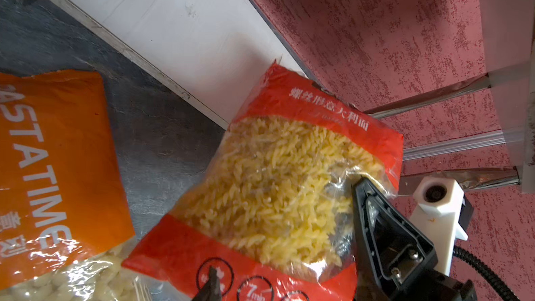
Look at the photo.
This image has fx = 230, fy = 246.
> Q: lateral offset of the inner red spaghetti pack at (263, 223) from the end effector's fingertips.
Left: 1.6cm.
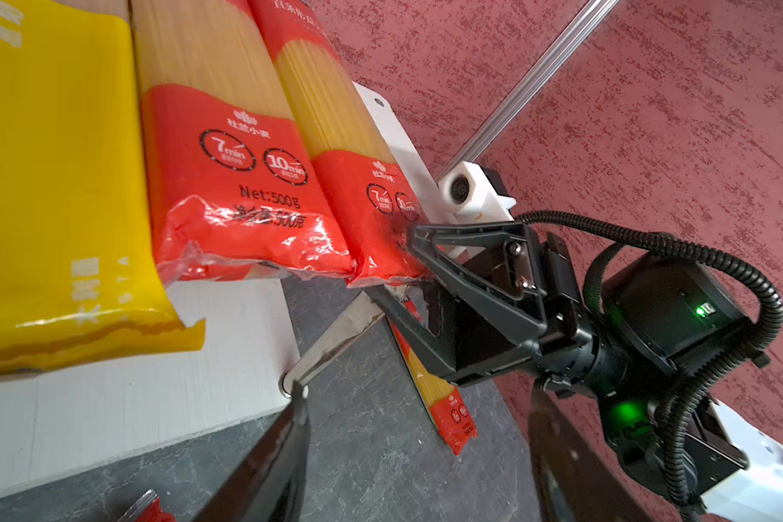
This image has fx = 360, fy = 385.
> Q: lateral offset of the inner red spaghetti pack at (364, 185) from the end effector's fingertips.
(1) right: 2.9cm
(2) left: 2.9cm
2
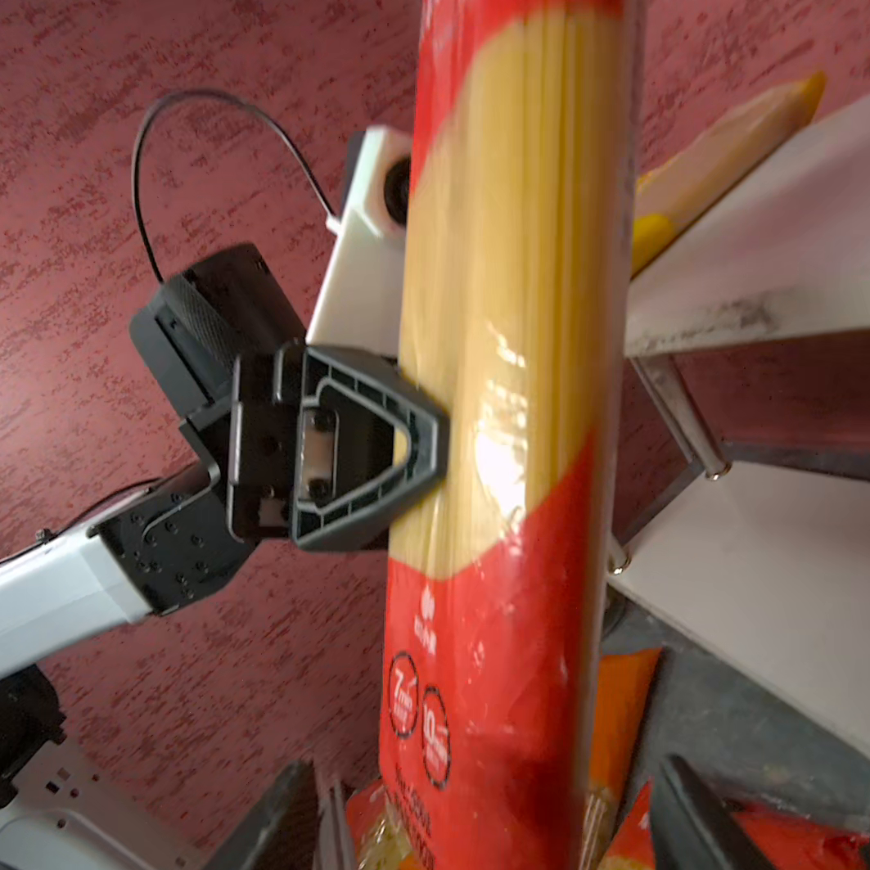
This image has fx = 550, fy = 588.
> Q: lateral offset of the long red spaghetti pack at (520, 196) from the end effector's fingertips.
Right: 1.0cm.
